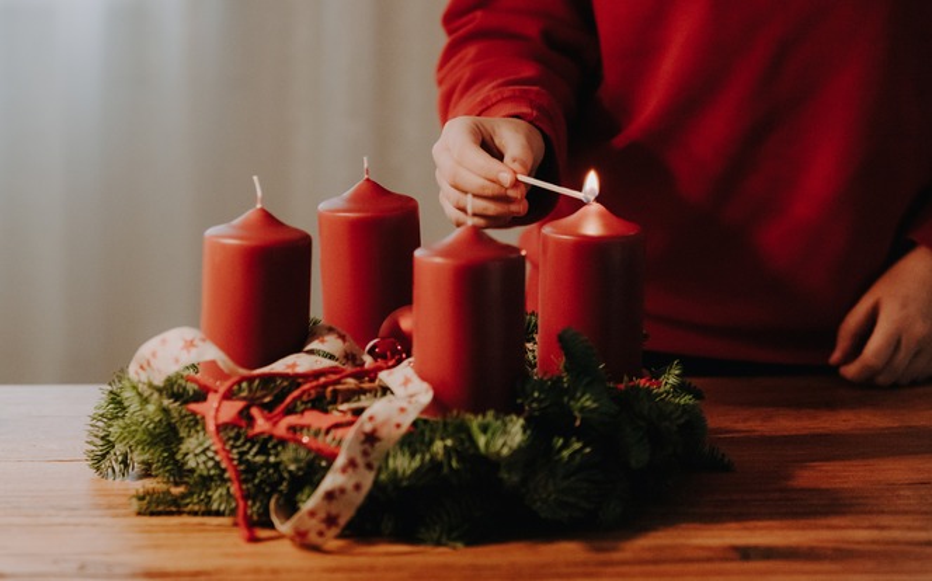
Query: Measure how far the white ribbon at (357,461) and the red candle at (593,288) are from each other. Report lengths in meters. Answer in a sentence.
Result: The actual distance between the white ribbon at (357,461) and the red candle at (593,288) is close to 0.203 meters.
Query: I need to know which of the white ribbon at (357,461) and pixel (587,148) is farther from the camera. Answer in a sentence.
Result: Of the white ribbon at (357,461) and pixel (587,148), the one farther from the camera is pixel (587,148).
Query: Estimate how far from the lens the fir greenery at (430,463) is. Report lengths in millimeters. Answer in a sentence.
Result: The estimated depth of the fir greenery at (430,463) from the camera is 917 millimeters.
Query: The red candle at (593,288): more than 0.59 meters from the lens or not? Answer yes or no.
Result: Yes.
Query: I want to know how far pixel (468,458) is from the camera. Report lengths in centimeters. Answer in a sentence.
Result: The depth of pixel (468,458) is 92.2 centimeters.
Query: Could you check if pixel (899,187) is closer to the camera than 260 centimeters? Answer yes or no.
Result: Yes.
